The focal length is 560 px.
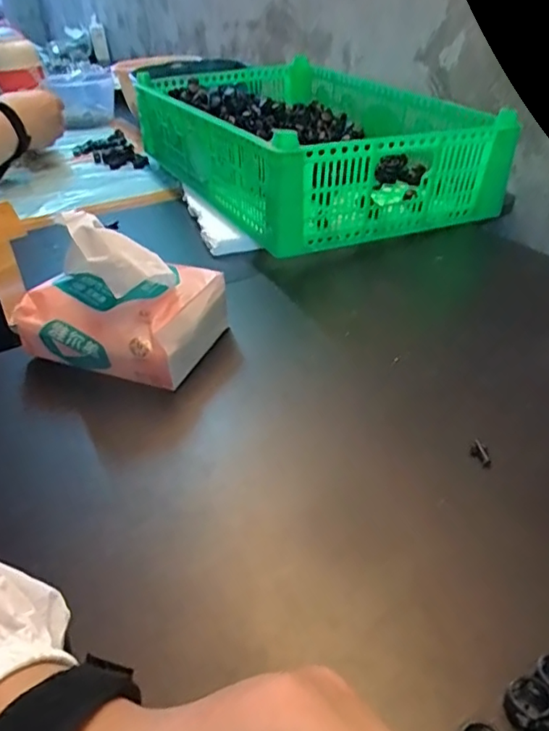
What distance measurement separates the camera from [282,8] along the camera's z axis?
1007 mm

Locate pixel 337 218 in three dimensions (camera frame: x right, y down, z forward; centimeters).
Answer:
(6.2, -14.6, 55.3)

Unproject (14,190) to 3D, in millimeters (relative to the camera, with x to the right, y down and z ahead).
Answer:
(-383, -257, 822)

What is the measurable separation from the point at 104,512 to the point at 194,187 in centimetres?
50.8

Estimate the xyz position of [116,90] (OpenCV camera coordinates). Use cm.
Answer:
(-33.0, -57.6, 117.3)

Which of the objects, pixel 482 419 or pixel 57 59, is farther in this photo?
pixel 57 59

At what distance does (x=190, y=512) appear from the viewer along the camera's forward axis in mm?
319

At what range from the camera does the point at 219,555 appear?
0.29 m

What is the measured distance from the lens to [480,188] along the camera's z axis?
0.61 m

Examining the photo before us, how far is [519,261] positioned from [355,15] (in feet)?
1.76

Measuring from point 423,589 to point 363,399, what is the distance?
146 millimetres

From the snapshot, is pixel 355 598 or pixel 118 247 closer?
pixel 355 598

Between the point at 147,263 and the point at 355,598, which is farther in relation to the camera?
the point at 147,263

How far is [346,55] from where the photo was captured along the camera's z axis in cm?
88.7

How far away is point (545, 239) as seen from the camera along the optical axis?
0.67 meters

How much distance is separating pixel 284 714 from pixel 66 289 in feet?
1.20

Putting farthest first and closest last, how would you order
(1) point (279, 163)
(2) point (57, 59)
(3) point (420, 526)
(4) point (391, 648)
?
(2) point (57, 59) > (1) point (279, 163) > (3) point (420, 526) > (4) point (391, 648)

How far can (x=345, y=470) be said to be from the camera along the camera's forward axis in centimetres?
33.8

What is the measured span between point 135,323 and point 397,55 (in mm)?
626

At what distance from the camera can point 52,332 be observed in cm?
40.8

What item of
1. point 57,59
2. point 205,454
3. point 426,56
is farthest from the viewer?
point 57,59

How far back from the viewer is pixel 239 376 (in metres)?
0.42

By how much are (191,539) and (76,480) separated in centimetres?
9.0
